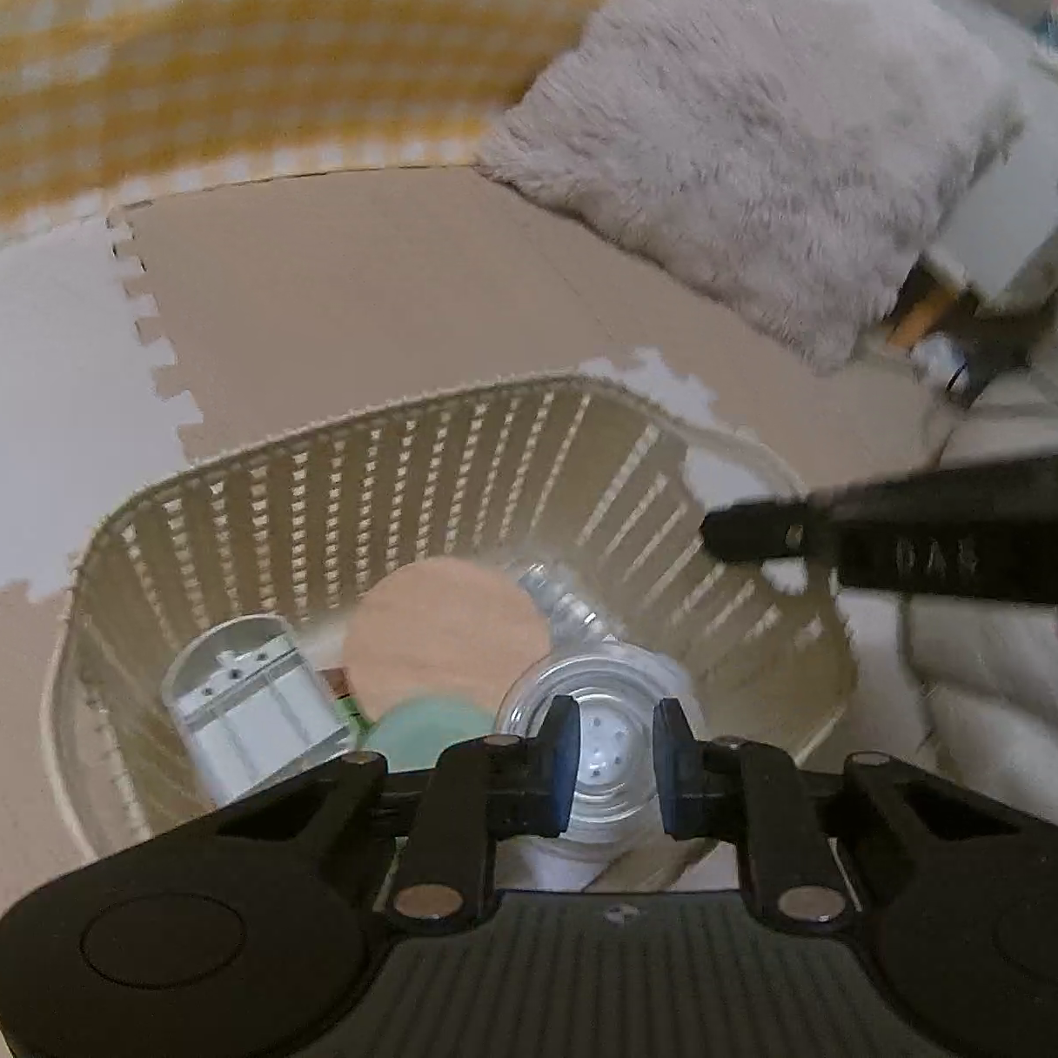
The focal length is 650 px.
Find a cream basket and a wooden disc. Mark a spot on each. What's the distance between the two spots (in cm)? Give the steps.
Cream basket: at (565, 471), depth ≈ 23.8 cm
Wooden disc: at (439, 627), depth ≈ 20.0 cm
Difference in the image plane ≈ 6.6 cm
Depth difference = 23.8 − 20.0 = 3.8 cm
Distance = √(difference in the image plane² + depth difference²) = √(6.6² + 3.8²) = 7.6 cm
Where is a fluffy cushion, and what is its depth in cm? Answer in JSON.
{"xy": [768, 117], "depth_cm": 38.1}
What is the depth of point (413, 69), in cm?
36.6
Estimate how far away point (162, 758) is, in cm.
13.8
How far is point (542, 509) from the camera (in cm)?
25.1
